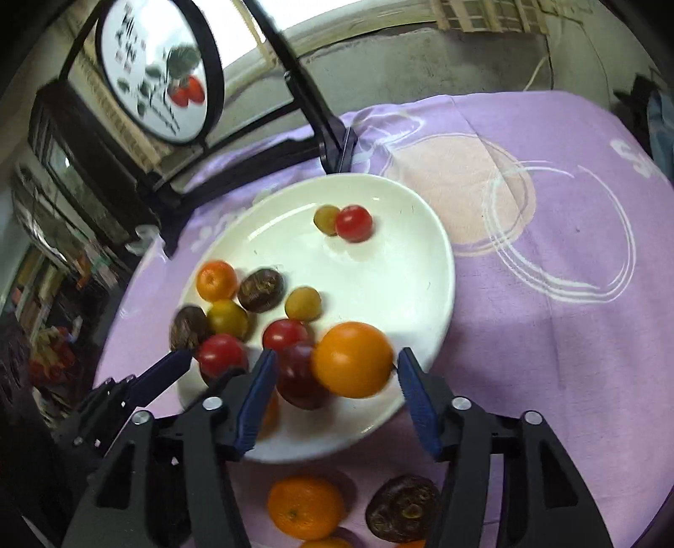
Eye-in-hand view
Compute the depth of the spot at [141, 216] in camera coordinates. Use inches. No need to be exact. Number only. 45
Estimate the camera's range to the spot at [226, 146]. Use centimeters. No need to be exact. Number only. 29
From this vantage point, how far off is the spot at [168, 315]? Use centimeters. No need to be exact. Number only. 30
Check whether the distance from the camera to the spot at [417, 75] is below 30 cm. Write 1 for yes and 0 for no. 0
